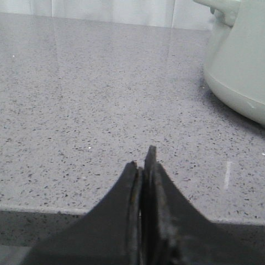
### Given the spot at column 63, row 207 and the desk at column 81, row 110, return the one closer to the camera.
the spot at column 63, row 207

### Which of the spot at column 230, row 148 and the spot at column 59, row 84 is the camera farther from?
the spot at column 59, row 84

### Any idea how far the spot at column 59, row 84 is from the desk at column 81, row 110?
7.9 centimetres

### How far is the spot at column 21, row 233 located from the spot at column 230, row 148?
18.3 centimetres

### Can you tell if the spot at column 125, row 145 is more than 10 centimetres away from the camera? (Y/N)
Y

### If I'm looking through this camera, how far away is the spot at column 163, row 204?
7.6 centimetres

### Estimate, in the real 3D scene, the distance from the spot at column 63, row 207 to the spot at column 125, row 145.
8.2 centimetres

